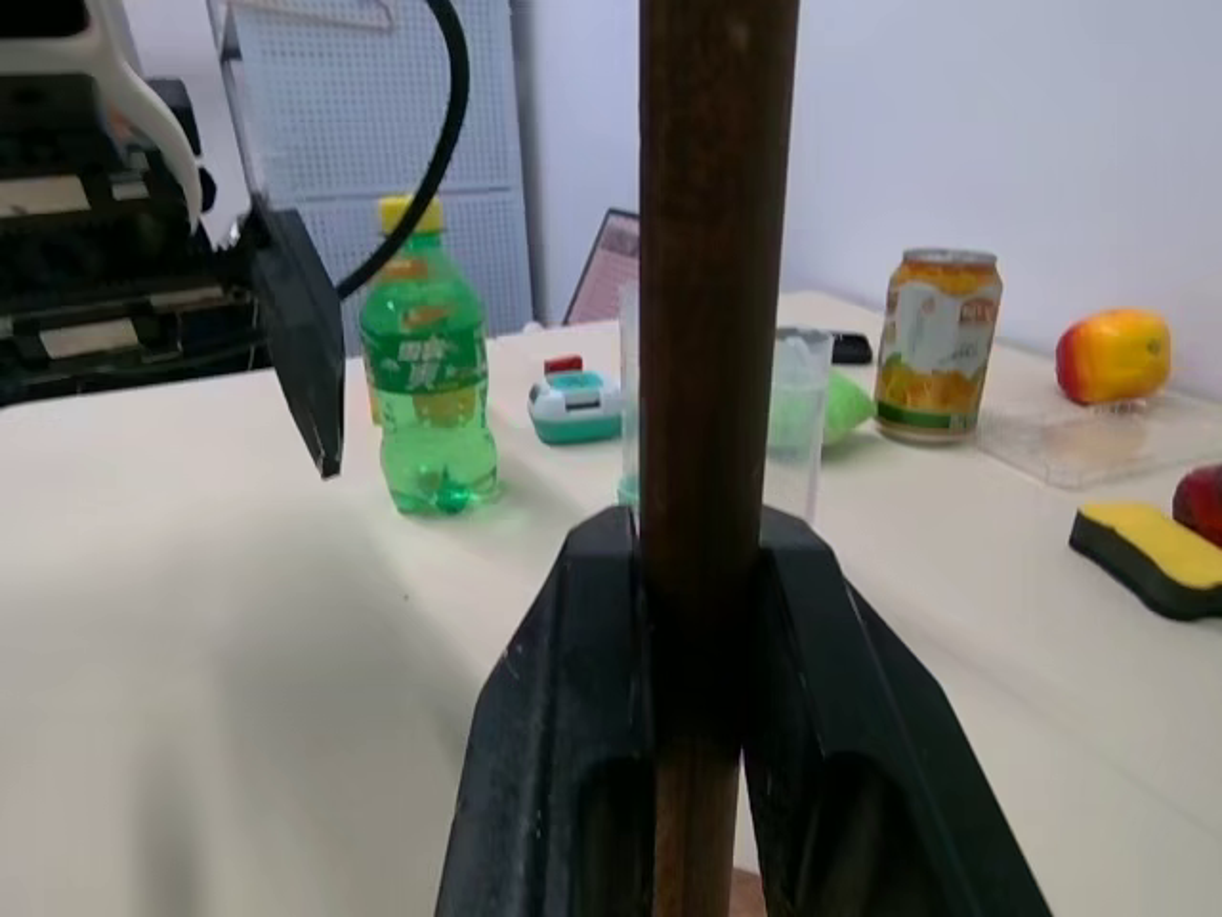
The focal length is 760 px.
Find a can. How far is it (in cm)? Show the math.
Position in the image: (944, 295)
Opposite edges: (921, 442), (951, 251)
Span in pixels = √((951 - 921)² + (442 - 251)²) = 193 px
Actual span ≈ 11.7 cm
Distance from the camera = focal length × actual span / span in pixels = 760 × 11.7 / 193 = 46.1 cm
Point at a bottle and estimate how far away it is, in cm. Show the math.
Position in the image: (422, 316)
Opposite edges: (365, 364), (485, 353)
Span in pixels = √((485 - 365)² + (364 - 353)²) = 121 px
Actual span ≈ 6.0 cm
Distance from the camera = focal length × actual span / span in pixels = 760 × 6.0 / 121 = 37.7 cm
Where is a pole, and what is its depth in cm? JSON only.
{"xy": [715, 56], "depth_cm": 6.0}
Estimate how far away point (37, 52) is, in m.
0.151
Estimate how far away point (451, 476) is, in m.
0.398
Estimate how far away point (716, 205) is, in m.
0.064
